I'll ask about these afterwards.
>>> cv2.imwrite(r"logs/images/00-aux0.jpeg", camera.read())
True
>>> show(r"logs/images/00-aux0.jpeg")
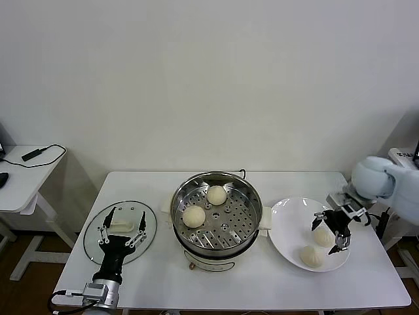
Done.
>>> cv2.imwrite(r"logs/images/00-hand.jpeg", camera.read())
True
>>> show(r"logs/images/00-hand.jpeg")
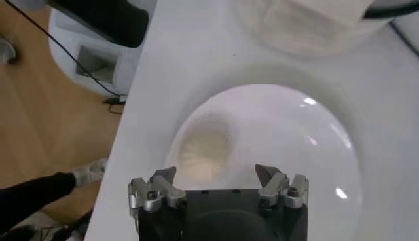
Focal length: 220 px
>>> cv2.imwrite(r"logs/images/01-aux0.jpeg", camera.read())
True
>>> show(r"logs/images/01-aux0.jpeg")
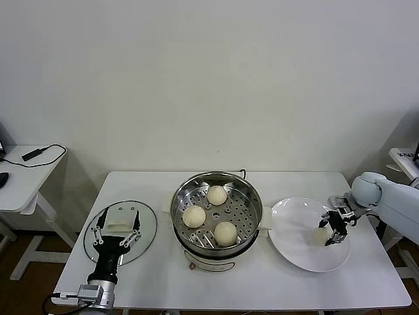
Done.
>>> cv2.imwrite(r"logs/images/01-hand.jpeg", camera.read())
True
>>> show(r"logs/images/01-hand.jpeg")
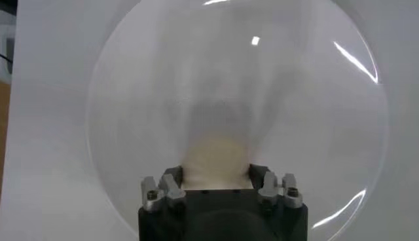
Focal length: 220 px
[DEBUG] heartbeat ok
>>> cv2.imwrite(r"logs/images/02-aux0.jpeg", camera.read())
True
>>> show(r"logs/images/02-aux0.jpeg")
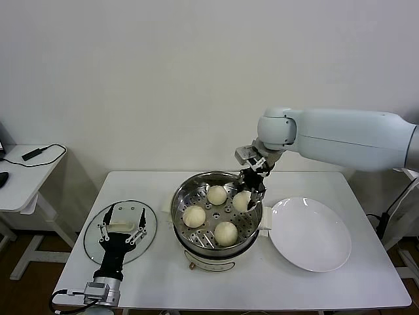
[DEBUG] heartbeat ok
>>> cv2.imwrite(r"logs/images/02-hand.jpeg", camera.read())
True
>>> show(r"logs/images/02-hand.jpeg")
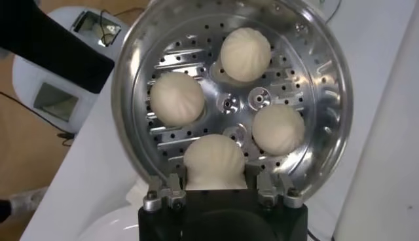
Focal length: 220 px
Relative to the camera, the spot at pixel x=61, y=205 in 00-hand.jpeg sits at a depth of 114 cm.
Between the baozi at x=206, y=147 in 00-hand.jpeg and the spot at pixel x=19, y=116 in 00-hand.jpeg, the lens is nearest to the baozi at x=206, y=147 in 00-hand.jpeg.
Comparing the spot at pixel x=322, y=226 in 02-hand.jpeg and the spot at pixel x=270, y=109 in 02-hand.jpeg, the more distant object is the spot at pixel x=322, y=226 in 02-hand.jpeg.
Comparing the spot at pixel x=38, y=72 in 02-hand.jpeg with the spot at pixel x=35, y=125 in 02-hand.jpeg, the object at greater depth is the spot at pixel x=35, y=125 in 02-hand.jpeg.
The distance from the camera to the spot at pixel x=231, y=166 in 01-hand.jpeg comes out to 23 cm.
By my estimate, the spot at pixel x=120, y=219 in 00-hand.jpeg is 36 cm from the camera.
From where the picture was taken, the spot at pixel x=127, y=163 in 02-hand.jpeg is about 45 cm away.
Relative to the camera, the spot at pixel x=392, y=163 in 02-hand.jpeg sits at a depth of 45 cm.
